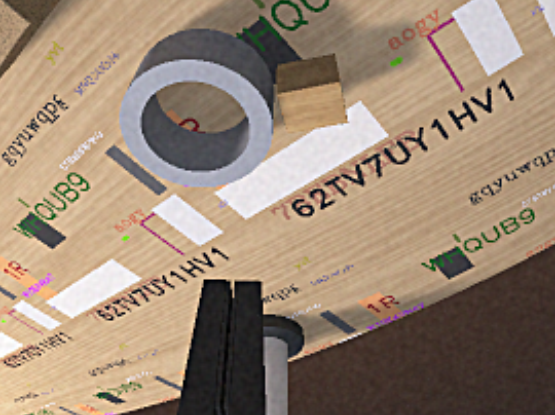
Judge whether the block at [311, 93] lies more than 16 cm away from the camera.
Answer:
yes
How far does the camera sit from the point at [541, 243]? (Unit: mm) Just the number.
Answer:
484
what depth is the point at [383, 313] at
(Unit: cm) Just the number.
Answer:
57.0
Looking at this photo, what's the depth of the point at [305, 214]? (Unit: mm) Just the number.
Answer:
450
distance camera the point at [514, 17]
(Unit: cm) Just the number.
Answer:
30.7
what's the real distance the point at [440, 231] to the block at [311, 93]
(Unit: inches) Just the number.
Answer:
9.1
